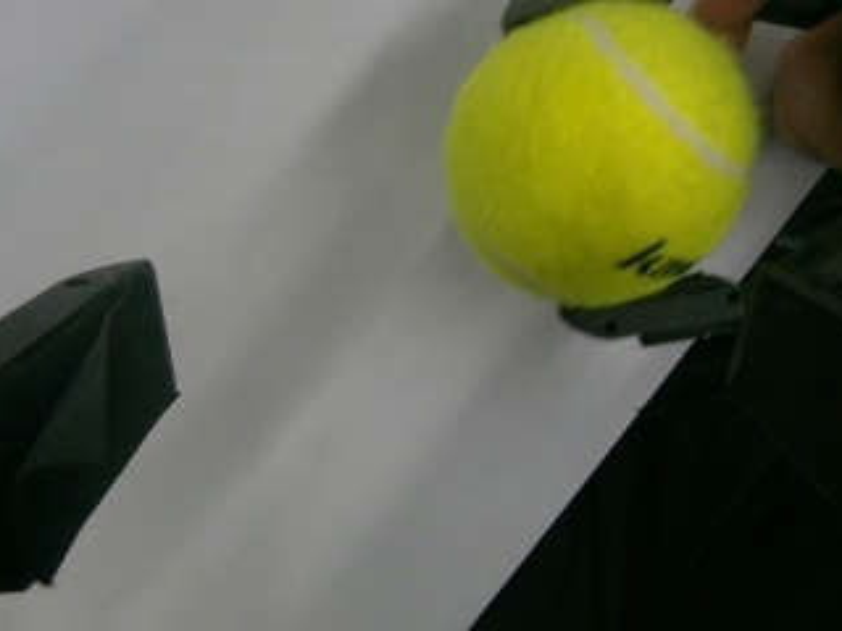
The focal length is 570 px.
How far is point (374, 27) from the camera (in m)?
0.181
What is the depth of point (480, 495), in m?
0.211
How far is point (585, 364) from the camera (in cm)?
21.3
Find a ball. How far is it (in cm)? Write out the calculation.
Position in the image: (601, 148)
Edge pixels: (445, 153), (753, 153)
Size in the image = 753 - 445 = 308 px
Physical size ~ 6.2 cm
Depth = focal length * physical size / size in the image = 570 * 6.2 / 308 = 11.5 cm
